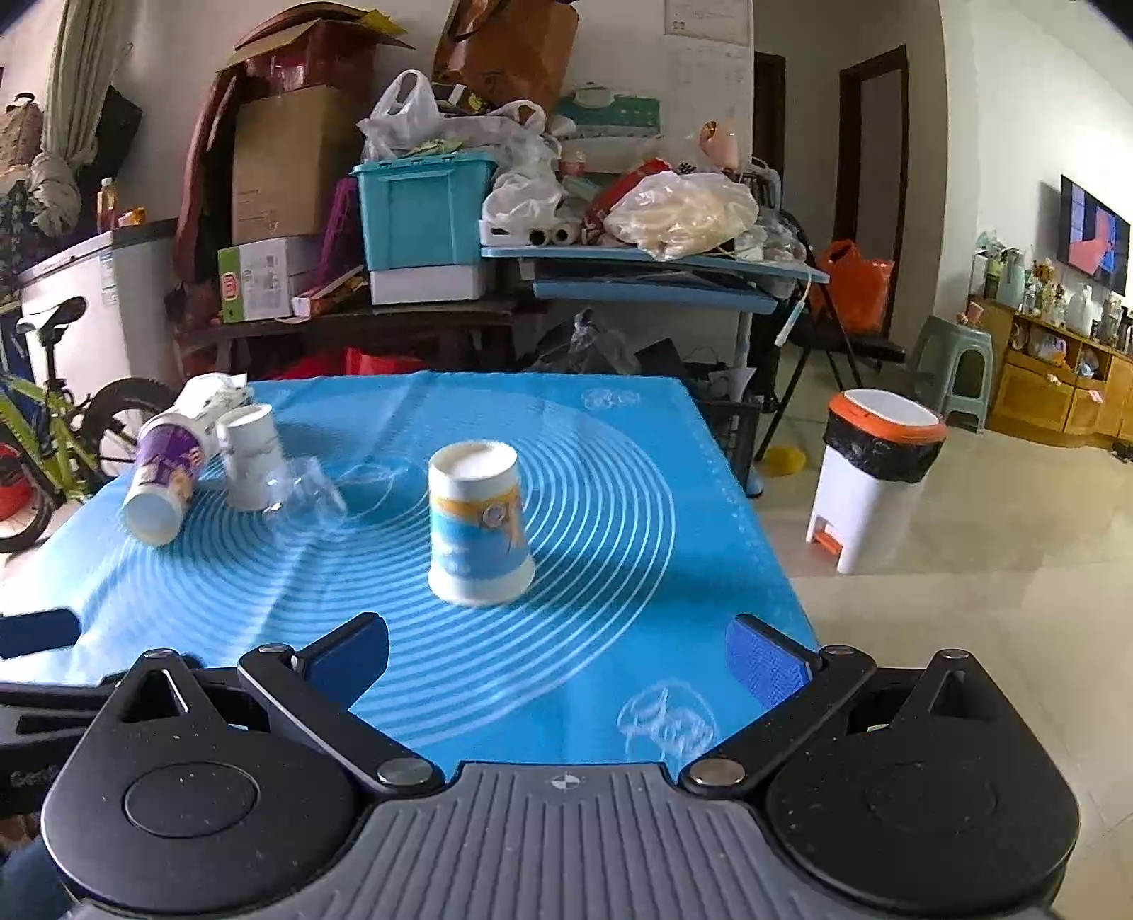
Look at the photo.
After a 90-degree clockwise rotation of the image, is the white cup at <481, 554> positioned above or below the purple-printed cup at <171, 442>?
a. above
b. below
b. below
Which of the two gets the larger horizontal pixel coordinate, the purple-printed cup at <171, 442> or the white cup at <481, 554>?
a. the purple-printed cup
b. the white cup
b. the white cup
